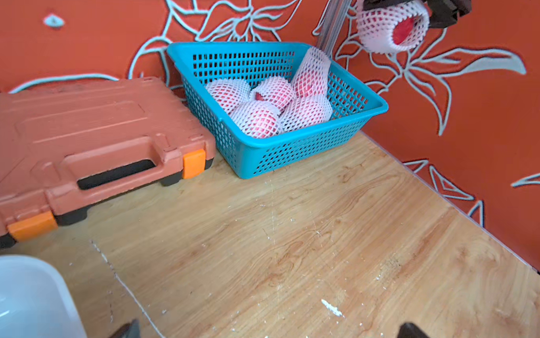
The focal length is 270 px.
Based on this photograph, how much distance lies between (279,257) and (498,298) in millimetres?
351

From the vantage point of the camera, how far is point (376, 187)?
51.0cm

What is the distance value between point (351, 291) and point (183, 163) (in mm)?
277

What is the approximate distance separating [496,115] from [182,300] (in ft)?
2.05

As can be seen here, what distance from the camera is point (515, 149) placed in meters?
0.51

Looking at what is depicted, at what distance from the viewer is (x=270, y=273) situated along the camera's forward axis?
0.33m

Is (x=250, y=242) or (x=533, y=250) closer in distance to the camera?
(x=250, y=242)

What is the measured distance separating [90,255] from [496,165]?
71.0 cm

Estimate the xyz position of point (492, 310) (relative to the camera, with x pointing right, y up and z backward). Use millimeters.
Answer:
(325, -195, -379)

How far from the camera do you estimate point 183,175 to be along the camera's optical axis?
383mm

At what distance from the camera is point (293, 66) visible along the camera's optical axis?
64.0cm

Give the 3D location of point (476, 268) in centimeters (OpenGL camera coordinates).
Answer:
(34.0, -15.4, -43.0)

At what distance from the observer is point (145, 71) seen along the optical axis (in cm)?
46.7

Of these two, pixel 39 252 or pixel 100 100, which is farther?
pixel 100 100

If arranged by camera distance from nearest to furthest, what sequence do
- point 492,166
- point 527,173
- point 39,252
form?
point 39,252 < point 527,173 < point 492,166

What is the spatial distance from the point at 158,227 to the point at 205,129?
148 millimetres

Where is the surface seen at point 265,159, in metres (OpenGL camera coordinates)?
(-0.006, 0.013, -0.399)

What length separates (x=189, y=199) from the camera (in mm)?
376

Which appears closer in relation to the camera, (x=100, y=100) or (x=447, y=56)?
(x=100, y=100)

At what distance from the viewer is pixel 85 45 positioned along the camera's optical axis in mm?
389

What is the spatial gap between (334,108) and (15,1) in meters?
0.53

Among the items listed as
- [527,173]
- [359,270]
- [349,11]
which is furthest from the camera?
[349,11]

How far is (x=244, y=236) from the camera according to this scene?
1.173 feet
